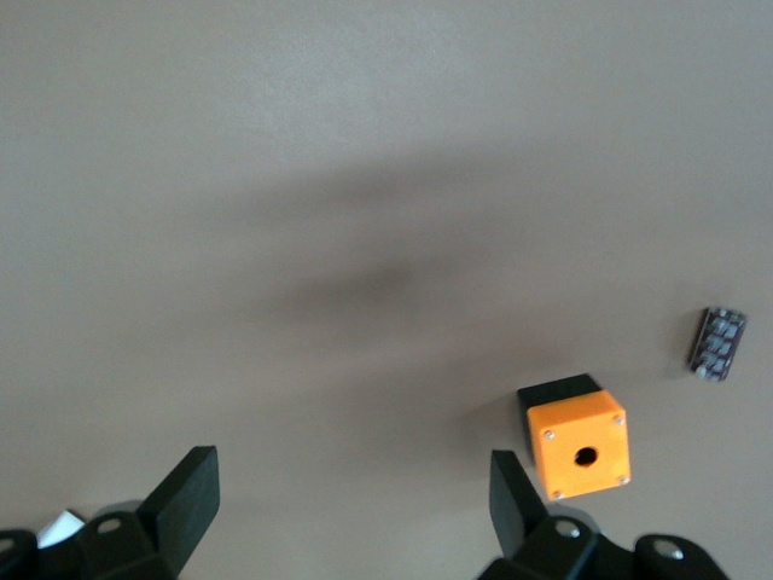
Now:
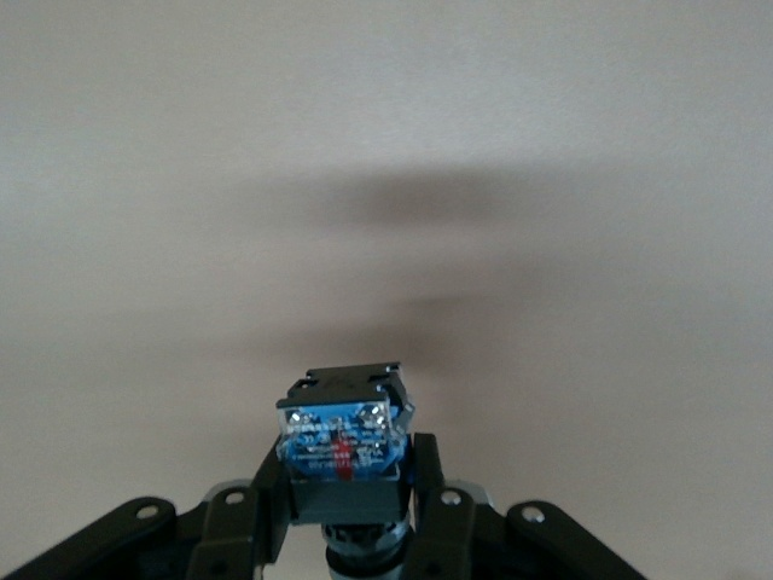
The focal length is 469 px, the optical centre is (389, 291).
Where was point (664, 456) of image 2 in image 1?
[613, 196]
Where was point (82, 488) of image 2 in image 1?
[154, 331]
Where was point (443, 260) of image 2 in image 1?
[419, 60]
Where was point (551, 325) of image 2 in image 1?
[511, 101]
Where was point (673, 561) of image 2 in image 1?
[633, 285]
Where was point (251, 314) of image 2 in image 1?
[273, 138]
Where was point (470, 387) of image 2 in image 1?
[458, 166]
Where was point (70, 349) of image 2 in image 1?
[123, 203]
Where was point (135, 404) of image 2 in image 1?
[188, 241]
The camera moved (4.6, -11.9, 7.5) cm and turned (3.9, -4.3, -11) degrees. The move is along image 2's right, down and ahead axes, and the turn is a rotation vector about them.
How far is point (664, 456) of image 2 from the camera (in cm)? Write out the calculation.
Same point in image 1: (613, 196)
Lens distortion: small
Without the rotation = (613, 196) rotated by (-3.9, 4.3, 11) degrees = (667, 275)
Disparity in y = 275 − 456 = -181 px
Pixels from centre = 275 − 291 = -16 px
Depth = (focal length × move down − pixels from centre × move ahead) ÷ disparity = (469 × (-11.9) − (-16) × 7.5) ÷ (-181) = (-5581.1 − (-120)) ÷ (-181) = -5461.1 ÷ (-181) = 30.2 cm
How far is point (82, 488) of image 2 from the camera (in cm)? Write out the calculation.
Same point in image 1: (154, 331)
Lens distortion: small
Without the rotation = (154, 331) rotated by (-3.9, 4.3, 11) degrees = (189, 320)
Disparity in y = 320 − 488 = -168 px
Pixels from centre = 320 − 291 = 29 px
Depth = (focal length × move down − pixels from centre × move ahead) ÷ disparity = (469 × (-11.9) − 29 × 7.5) ÷ (-168) = (-5581.1 − 217.5) ÷ (-168) = -5798.6 ÷ (-168) = 34.5 cm
